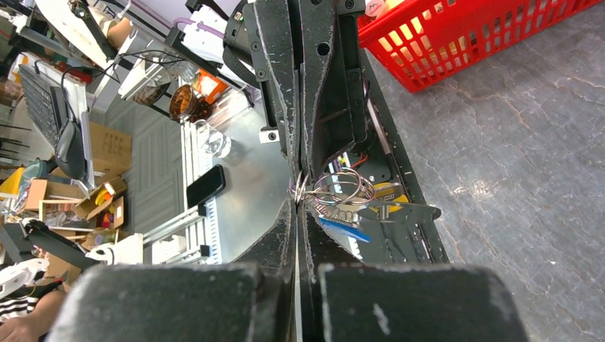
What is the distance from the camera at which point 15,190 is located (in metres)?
2.639

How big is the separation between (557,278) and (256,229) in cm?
54.1

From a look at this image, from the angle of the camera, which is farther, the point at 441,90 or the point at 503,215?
the point at 441,90

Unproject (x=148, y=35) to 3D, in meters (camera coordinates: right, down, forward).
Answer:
(-0.316, -0.282, 0.628)

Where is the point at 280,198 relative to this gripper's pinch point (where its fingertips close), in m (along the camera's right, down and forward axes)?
(-0.044, 0.043, 0.547)

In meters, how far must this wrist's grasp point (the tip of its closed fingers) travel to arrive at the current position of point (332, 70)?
0.096

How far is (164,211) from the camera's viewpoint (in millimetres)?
2290

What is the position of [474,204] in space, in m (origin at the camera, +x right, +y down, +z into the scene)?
(0.273, 0.051, 0.483)

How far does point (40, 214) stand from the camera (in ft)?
8.101

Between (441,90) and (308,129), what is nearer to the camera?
(308,129)

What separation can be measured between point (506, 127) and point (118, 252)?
994 mm

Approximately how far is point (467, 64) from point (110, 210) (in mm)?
2870

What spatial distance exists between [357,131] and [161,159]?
2.589 meters

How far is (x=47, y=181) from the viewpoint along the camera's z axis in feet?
8.318

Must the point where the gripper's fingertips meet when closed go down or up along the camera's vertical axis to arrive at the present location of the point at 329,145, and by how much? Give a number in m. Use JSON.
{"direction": "up", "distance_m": 0.034}

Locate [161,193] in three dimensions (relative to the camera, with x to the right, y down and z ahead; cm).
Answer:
(-108.7, 16.9, 238.5)

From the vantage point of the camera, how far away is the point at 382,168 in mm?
576

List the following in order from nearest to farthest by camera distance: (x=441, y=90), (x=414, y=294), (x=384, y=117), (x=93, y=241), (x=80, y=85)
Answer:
(x=414, y=294) → (x=80, y=85) → (x=441, y=90) → (x=384, y=117) → (x=93, y=241)

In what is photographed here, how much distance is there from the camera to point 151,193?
2.459 meters

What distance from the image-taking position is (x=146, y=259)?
0.913 m

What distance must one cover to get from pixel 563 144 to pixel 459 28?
0.227m

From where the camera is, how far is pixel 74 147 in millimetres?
500

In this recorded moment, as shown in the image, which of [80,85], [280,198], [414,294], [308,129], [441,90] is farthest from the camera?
[280,198]

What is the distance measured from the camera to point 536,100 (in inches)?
18.62

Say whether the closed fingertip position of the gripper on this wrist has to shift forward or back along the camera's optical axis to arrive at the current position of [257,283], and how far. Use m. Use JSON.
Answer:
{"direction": "back", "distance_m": 0.113}

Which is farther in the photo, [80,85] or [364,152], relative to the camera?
[364,152]

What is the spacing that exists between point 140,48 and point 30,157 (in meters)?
3.639
